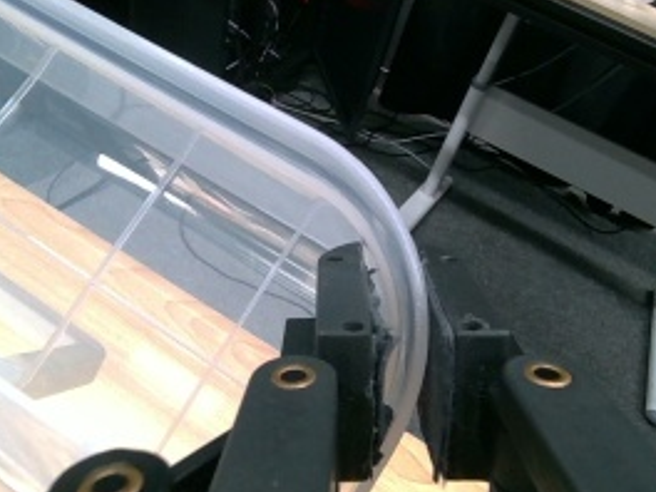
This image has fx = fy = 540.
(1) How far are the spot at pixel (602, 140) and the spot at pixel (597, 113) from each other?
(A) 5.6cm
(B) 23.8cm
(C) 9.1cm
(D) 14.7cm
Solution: B
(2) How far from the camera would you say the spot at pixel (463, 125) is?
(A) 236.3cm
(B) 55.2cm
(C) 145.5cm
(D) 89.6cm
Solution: C
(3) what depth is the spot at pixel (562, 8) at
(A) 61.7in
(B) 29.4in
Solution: B
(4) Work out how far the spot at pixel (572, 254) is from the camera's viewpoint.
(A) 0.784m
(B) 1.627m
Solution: B
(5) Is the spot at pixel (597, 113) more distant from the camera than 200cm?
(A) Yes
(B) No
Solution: B
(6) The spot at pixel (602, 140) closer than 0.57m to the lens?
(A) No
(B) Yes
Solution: A
